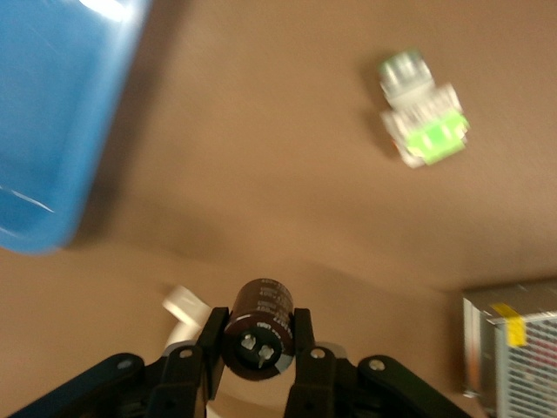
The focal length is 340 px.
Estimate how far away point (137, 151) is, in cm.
23.3
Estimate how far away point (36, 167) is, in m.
0.238
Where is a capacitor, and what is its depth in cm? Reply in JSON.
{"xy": [261, 324], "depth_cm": 13.5}
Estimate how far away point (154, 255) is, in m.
0.254
